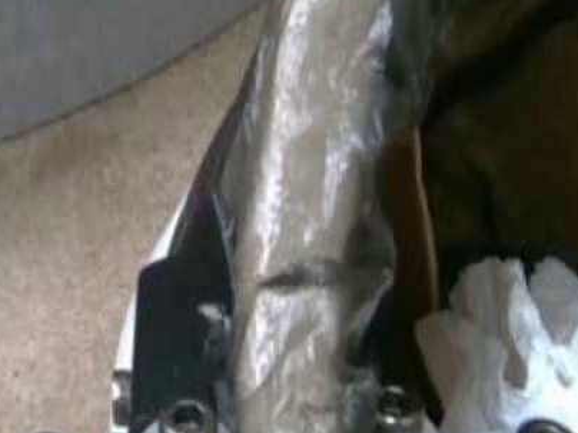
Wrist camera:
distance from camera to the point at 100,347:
0.391 meters
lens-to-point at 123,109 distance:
0.464 meters
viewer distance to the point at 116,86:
0.464 meters
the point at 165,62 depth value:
0.474 meters
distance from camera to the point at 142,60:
0.460 meters
